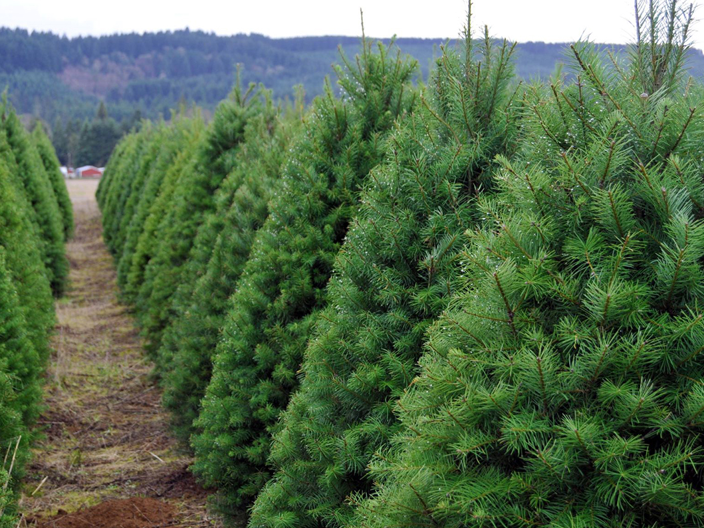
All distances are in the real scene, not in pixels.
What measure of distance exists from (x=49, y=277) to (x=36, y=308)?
6.92 metres

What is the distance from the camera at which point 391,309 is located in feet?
10.1

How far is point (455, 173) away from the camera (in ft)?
10.2

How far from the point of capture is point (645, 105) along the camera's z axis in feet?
6.81

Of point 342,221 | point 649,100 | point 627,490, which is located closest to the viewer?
point 627,490

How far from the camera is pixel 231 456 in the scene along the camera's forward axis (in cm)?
477

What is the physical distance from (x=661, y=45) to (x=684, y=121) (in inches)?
23.6

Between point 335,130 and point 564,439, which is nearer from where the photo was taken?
point 564,439

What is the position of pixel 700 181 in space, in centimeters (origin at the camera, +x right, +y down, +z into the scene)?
(104, -24, 189)

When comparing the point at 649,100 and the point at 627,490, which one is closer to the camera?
the point at 627,490

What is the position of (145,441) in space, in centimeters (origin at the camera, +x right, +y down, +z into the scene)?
(-257, 221, 774)

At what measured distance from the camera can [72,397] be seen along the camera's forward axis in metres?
9.07

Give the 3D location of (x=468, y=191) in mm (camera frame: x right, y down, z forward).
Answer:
(580, -364, 3143)

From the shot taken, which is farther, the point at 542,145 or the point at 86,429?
the point at 86,429

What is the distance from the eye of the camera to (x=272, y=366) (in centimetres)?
465

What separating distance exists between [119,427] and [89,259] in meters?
16.1

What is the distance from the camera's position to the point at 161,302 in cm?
963

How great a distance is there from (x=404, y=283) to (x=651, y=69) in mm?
1398

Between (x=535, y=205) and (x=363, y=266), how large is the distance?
1299 millimetres

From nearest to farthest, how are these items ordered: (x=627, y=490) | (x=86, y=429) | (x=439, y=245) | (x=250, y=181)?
(x=627, y=490)
(x=439, y=245)
(x=250, y=181)
(x=86, y=429)

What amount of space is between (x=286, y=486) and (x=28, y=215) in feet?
38.7

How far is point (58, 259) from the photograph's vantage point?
50.8 feet

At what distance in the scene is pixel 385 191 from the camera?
325 centimetres
